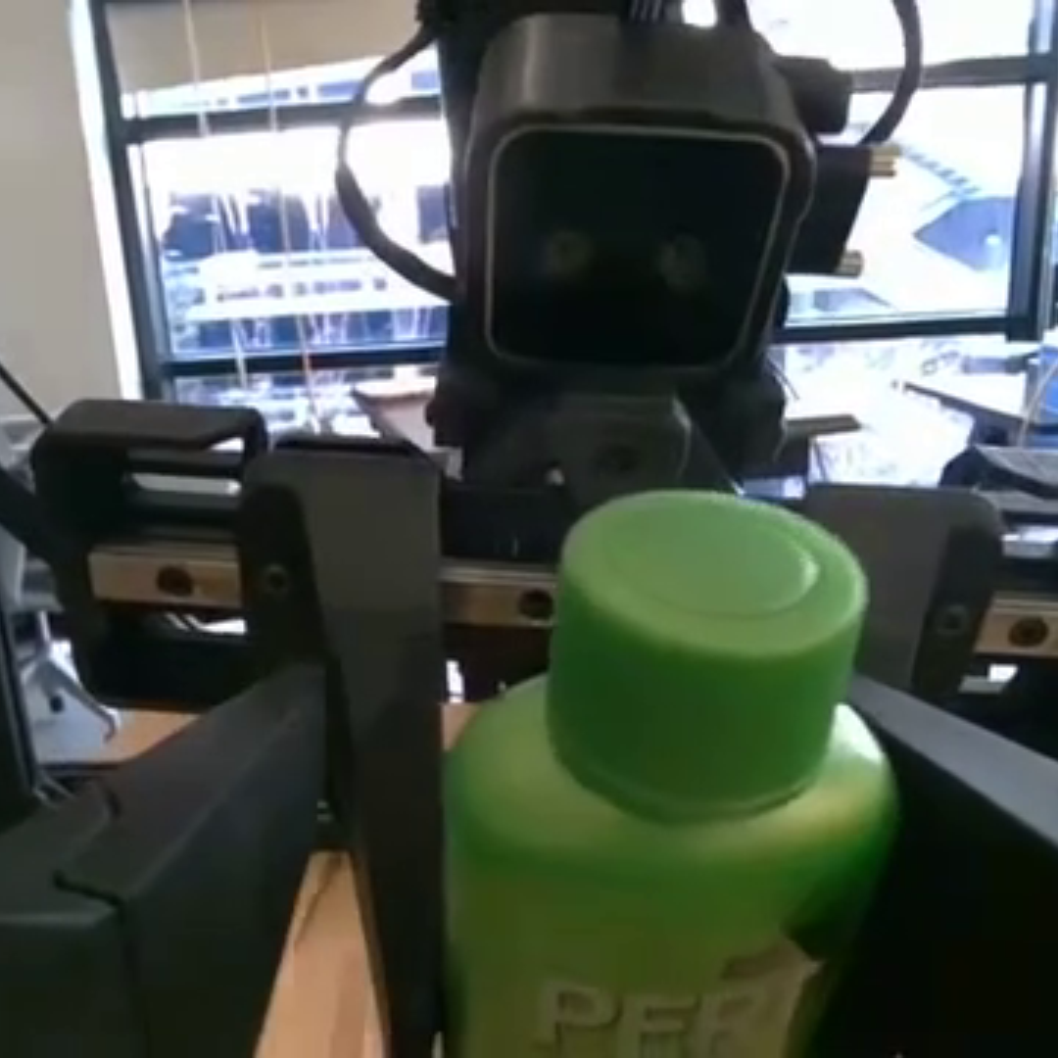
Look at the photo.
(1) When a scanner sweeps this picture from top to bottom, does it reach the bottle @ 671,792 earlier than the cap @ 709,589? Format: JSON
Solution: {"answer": "no"}
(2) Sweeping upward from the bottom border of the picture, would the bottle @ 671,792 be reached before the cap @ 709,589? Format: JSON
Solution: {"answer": "yes"}
